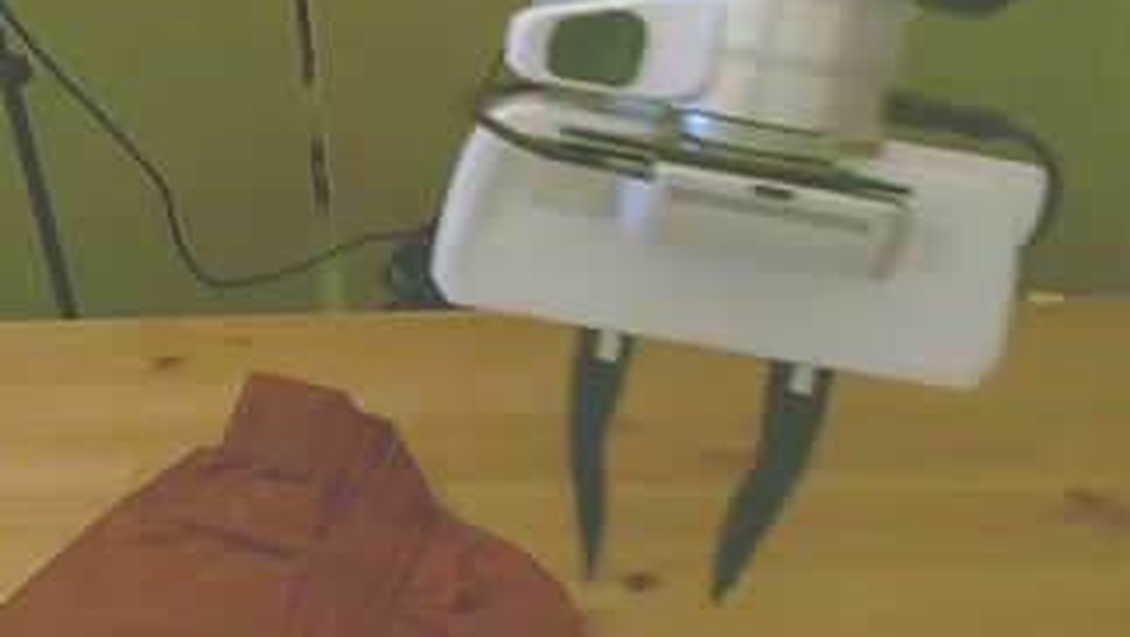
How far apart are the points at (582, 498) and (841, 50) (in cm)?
17.9
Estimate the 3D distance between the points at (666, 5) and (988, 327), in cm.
15.7
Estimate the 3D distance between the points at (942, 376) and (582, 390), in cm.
12.5
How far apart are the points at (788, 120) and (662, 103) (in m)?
0.040
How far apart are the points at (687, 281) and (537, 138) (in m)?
0.071
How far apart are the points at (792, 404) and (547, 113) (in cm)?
13.6
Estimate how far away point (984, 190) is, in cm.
45.2
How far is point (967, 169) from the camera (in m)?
0.452
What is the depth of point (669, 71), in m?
0.429
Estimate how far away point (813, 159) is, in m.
0.448
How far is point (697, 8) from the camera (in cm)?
42.3
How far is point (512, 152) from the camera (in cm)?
45.5
